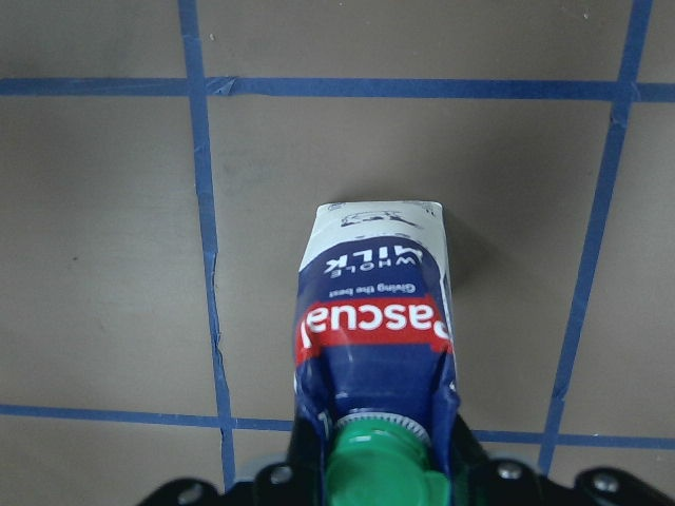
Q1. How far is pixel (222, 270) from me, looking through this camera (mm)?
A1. ~321 mm

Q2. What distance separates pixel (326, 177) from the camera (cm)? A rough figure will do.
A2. ~29 cm

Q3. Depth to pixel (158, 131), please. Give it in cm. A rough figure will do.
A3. ~29 cm

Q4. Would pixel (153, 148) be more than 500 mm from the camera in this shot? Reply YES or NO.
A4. NO

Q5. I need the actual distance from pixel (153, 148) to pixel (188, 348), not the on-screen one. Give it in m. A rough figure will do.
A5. ~0.14 m

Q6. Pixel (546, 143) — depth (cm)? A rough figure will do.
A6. ~28 cm

